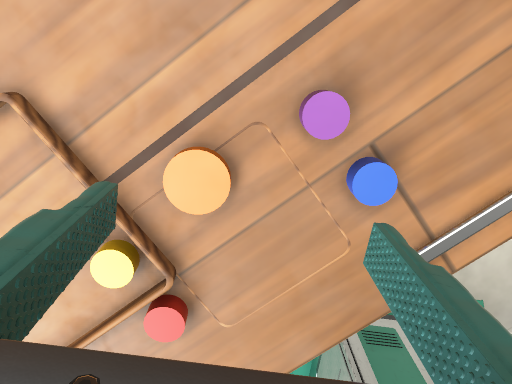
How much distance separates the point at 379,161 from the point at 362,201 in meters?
0.03

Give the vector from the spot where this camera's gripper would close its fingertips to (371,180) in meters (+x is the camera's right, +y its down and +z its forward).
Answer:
(0.087, -0.025, 0.078)

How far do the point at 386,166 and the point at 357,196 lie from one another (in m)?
0.03

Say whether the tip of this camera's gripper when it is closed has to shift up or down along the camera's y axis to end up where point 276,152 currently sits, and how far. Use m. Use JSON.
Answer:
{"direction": "up", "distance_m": 0.045}

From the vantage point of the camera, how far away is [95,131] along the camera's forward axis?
0.29 metres

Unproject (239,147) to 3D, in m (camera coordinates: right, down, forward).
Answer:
(-0.012, -0.032, 0.295)

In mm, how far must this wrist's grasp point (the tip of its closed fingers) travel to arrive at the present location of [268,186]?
100

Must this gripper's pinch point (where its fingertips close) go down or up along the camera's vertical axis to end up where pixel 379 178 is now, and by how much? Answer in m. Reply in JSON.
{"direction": "up", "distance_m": 0.026}

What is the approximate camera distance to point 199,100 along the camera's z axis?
28.4cm

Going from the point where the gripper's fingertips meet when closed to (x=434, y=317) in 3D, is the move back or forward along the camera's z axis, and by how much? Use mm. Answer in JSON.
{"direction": "back", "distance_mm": 69}

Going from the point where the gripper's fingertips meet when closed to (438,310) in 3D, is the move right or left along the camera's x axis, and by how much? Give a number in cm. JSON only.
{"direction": "right", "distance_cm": 6.7}

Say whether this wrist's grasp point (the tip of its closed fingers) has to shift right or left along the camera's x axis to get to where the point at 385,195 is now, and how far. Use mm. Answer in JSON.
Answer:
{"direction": "right", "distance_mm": 97}

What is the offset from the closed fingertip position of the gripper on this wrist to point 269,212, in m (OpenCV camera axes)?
(0.016, -0.001, 0.102)

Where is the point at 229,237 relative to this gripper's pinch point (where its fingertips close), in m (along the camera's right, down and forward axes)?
(-0.015, 0.019, 0.108)

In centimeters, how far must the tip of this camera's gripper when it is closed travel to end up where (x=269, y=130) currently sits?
10.5

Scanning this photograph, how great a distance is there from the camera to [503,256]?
3.999 feet

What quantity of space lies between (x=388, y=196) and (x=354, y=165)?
0.107 ft

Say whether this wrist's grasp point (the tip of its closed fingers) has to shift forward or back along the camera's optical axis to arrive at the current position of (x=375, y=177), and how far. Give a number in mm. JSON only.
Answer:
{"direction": "forward", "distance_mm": 77}

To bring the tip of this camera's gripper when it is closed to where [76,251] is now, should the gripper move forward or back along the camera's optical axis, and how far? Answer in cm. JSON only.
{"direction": "back", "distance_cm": 5.2}

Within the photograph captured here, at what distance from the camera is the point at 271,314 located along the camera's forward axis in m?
0.34
